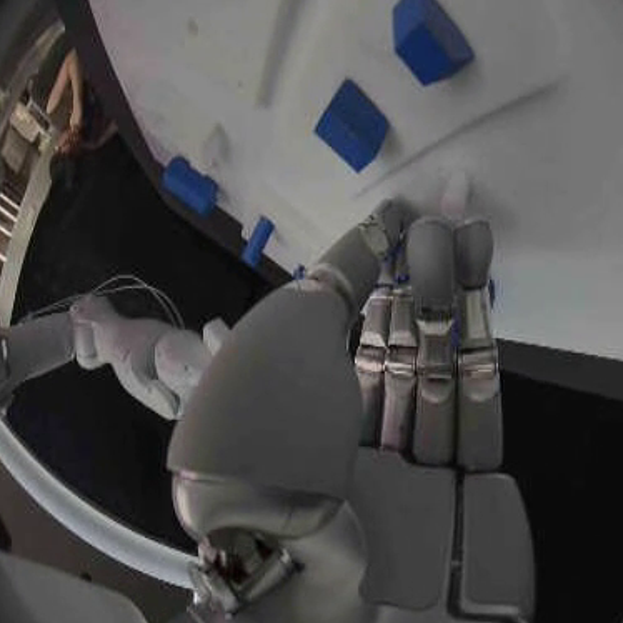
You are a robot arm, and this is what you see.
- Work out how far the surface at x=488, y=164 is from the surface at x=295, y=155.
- From the surface at x=488, y=164 to the surface at x=295, y=155 it is 10.5 cm.
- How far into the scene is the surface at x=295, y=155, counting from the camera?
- From the viewpoint of this photo, the surface at x=295, y=155 is 12.5 cm away.
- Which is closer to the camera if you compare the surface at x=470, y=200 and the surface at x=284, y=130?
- Depth-wise, of the surface at x=470, y=200 and the surface at x=284, y=130, the nearer is the surface at x=470, y=200.
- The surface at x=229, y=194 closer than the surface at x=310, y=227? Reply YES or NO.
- NO.
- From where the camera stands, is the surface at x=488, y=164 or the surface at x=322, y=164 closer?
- Between the surface at x=488, y=164 and the surface at x=322, y=164, the one closer to the camera is the surface at x=488, y=164.
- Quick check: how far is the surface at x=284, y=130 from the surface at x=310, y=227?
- The Euclidean distance from the surface at x=284, y=130 to the surface at x=310, y=227 measures 8.5 cm.
